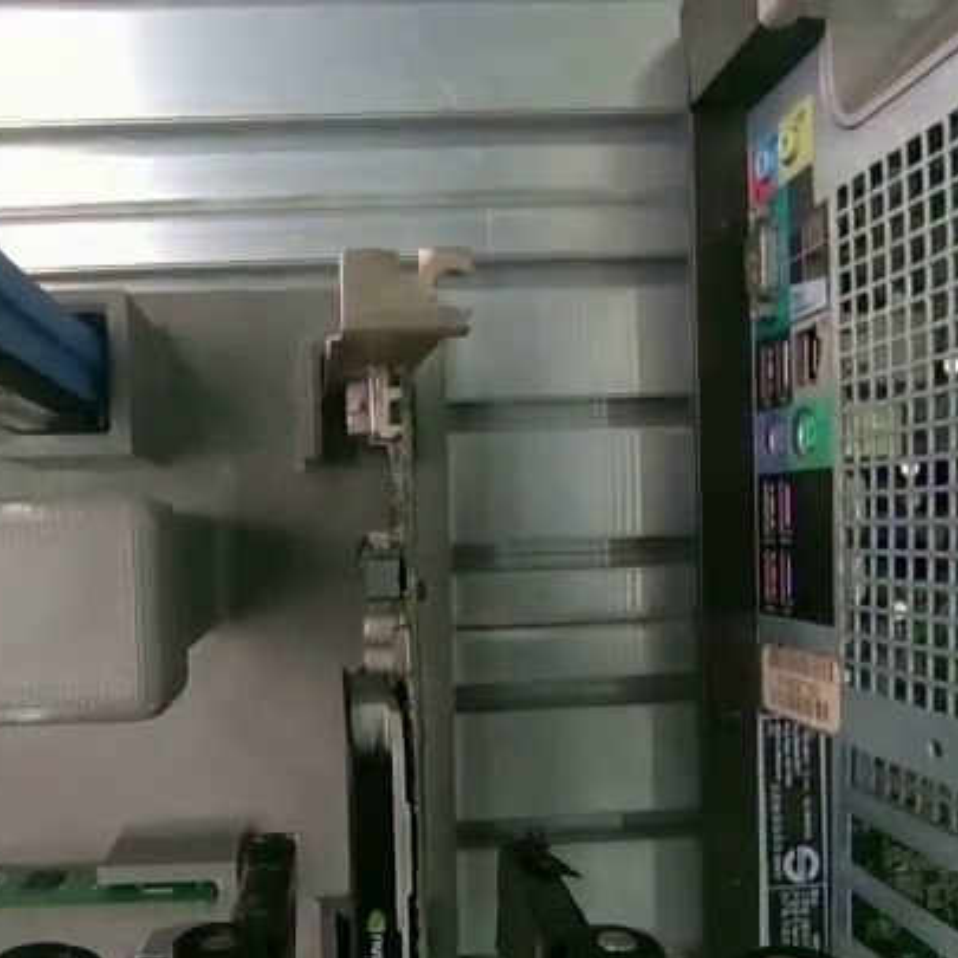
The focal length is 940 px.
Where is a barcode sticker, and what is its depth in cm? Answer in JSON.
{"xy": [800, 680], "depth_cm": 22.8}
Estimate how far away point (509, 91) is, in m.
0.257
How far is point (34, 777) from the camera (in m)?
0.257
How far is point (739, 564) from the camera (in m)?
0.249
